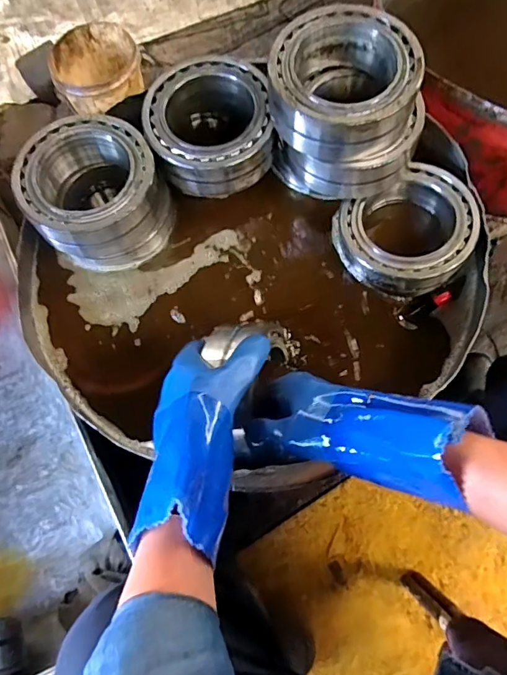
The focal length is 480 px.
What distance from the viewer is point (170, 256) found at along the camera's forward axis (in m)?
0.604

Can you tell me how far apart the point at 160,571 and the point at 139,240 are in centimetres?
39.2

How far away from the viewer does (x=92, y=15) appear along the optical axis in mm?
1128

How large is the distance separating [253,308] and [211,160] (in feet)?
0.581

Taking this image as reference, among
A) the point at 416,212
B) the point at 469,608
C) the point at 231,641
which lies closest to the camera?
the point at 231,641

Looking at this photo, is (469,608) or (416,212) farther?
(469,608)

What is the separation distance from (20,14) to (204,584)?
132.1cm

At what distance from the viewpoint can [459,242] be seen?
0.557 metres

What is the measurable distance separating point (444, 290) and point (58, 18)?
3.675ft

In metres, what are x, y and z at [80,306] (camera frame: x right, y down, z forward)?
(-0.209, -0.037, 0.578)

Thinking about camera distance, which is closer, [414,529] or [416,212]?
[416,212]

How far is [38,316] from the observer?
22.28 inches

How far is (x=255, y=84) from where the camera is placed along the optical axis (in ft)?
1.869

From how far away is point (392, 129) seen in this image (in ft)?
1.782

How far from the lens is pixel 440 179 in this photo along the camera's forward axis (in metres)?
0.580

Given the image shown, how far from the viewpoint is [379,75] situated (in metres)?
0.544

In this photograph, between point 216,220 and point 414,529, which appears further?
point 414,529

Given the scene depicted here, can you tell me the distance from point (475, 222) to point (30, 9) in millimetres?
1157

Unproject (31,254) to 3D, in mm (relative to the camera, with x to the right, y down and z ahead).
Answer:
(-267, -100, 577)

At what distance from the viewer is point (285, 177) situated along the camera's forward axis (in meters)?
0.631

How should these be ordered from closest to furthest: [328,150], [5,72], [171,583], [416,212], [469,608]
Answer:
[171,583] < [328,150] < [416,212] < [469,608] < [5,72]

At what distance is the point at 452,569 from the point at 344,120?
0.679m

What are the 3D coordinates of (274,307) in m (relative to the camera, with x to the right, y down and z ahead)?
(0.025, -0.036, 0.581)
